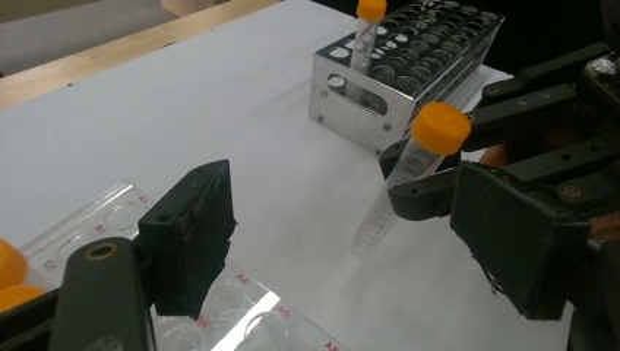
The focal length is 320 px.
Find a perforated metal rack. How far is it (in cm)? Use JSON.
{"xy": [436, 35], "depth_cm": 32.6}
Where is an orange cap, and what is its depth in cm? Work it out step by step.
Position in the image: (440, 126)
Opposite edges: (418, 115), (462, 142)
Span in the image = √((462 - 418)² + (142 - 115)²) = 52 px
Real span ≈ 2.0 cm
Distance from the camera = focal length · real span / span in the image = 320 · 2.0 / 52 = 12.3 cm
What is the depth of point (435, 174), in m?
0.141
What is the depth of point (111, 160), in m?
0.280
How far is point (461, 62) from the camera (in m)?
0.319
